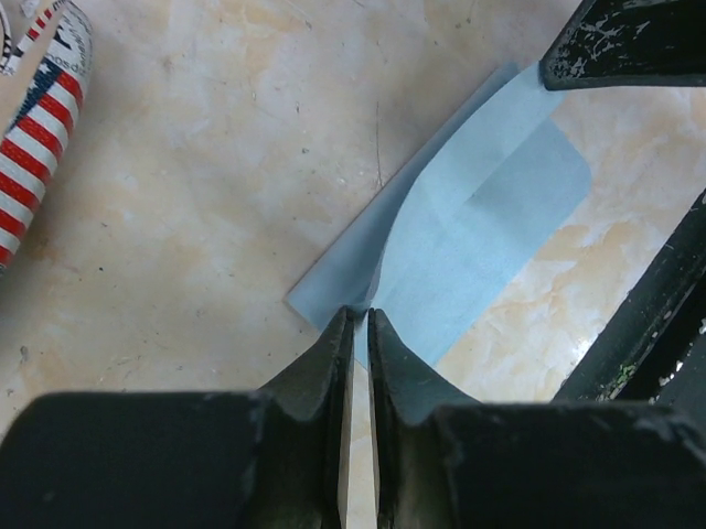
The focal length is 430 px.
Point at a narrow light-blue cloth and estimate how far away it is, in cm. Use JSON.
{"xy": [437, 245], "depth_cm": 18.4}
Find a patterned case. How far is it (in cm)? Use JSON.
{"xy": [35, 140], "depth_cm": 11.2}
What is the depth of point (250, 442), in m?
0.036
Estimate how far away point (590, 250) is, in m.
0.198
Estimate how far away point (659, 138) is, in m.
0.202
